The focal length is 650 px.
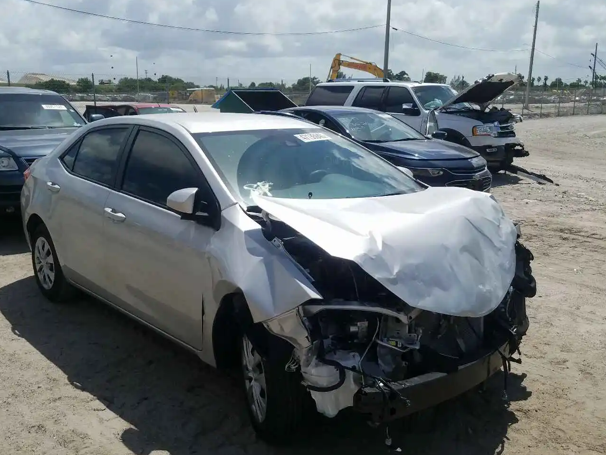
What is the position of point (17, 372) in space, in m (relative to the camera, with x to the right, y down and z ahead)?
(-2.04, 1.04, 4.61)

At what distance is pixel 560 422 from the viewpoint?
12.6 ft

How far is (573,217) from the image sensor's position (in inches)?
378

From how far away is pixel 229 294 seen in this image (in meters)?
3.61

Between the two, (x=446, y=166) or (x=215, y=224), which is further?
(x=446, y=166)

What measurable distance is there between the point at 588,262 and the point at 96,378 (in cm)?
536

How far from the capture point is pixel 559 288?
629 cm

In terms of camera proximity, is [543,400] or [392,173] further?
[392,173]

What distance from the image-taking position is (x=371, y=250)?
3.26 m

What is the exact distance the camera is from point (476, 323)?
12.1 feet

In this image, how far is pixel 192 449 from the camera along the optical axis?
11.9 ft

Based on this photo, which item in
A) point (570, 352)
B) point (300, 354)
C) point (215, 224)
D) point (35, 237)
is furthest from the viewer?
point (35, 237)

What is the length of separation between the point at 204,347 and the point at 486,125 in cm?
1094

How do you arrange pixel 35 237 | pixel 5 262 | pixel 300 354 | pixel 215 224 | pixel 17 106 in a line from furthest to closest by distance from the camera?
pixel 17 106 → pixel 5 262 → pixel 35 237 → pixel 215 224 → pixel 300 354

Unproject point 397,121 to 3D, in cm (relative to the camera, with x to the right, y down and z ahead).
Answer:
(160, -179, 1116)

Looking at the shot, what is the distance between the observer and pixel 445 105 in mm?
13399

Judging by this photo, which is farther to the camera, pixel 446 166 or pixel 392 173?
pixel 446 166

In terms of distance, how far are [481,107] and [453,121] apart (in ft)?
2.86

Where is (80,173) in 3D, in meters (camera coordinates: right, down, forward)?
(-1.81, -0.44, 5.31)

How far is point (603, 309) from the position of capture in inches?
224

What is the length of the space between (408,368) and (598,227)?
659 centimetres

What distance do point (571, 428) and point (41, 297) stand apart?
15.4ft

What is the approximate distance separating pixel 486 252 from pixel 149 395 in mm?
2337
